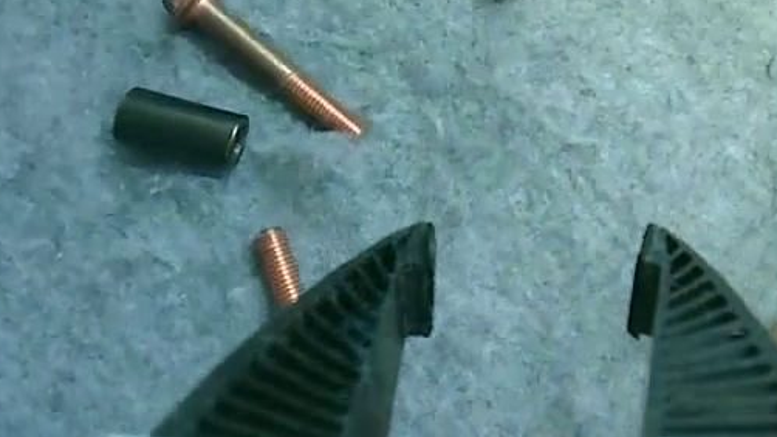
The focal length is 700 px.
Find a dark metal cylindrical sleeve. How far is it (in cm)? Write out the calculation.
Pixel: (174, 129)
Opposite edges: (172, 158), (187, 101)
Size in pixels = sqrt((187 - 172)^2 + (158 - 101)^2) = 59 px
Real size: about 1.8 cm
Depth = focal length * real size / size in pixels = 700 * 1.8 / 59 = 21.4 cm
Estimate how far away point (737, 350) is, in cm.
9.5
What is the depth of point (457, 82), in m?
0.241
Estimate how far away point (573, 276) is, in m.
0.233
